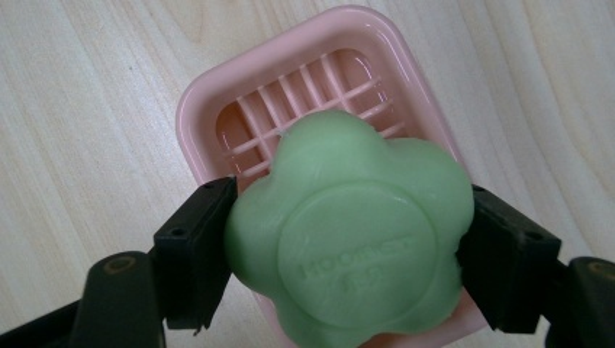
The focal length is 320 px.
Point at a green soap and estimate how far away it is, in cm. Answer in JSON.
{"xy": [347, 226], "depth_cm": 6.8}
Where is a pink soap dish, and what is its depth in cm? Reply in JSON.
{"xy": [338, 64], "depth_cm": 11.8}
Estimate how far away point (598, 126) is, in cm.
13.4
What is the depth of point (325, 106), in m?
0.123
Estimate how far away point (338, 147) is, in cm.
6.7
